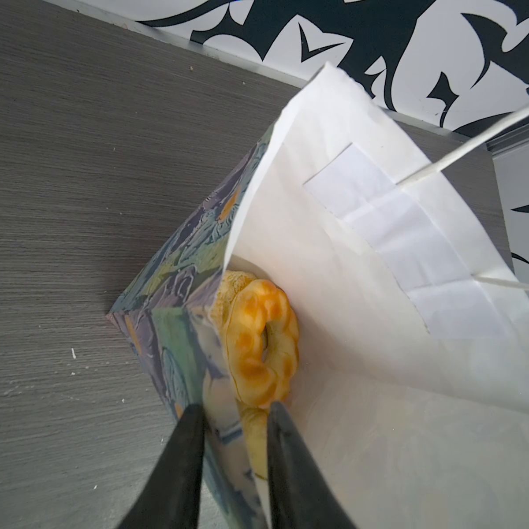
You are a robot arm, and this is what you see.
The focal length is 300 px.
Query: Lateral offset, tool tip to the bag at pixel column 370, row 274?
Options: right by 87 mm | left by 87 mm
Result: right by 87 mm
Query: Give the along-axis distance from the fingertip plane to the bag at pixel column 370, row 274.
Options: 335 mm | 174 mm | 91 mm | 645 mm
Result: 91 mm
